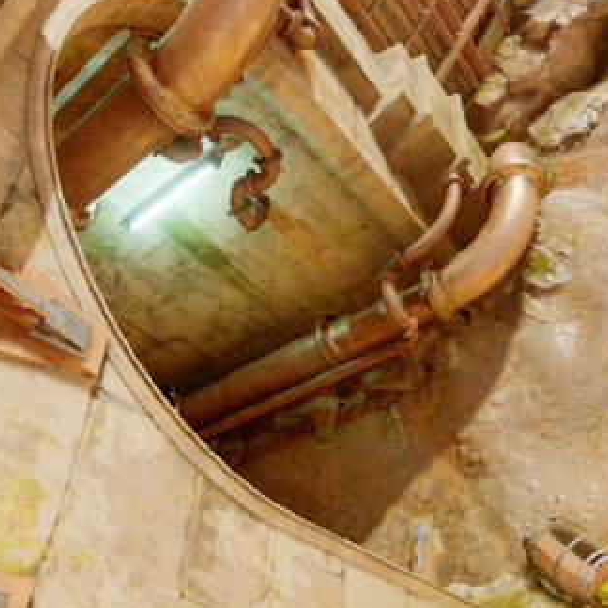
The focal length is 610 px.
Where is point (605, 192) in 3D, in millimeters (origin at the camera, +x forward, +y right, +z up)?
(7629, 3756, 1335)

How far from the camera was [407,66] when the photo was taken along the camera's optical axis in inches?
290

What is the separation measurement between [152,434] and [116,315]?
19.1ft

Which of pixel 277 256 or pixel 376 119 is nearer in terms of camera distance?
pixel 376 119

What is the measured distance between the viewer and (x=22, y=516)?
2211 mm

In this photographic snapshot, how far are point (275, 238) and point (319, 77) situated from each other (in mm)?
1742

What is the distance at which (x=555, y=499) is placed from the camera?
554 cm

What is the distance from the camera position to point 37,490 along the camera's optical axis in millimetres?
2300

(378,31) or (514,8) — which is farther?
(514,8)

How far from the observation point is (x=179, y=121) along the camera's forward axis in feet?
15.5

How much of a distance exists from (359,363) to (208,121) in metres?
3.35

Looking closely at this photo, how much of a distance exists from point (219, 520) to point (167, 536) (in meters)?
0.32

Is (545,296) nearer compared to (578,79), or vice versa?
(545,296)

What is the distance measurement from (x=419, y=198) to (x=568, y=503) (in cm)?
377

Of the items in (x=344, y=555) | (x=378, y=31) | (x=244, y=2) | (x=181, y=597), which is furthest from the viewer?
(x=378, y=31)

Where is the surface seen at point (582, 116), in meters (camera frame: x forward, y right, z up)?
(8.42, 3.75, 2.45)

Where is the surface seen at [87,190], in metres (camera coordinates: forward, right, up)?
(5.36, -1.72, 0.86)

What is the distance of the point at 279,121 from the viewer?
6155mm

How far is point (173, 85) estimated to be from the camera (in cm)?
465

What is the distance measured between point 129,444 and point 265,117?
4136 mm

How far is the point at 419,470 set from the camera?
692 cm

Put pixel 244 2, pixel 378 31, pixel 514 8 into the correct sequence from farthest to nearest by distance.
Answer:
pixel 514 8, pixel 378 31, pixel 244 2

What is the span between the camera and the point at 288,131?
624cm
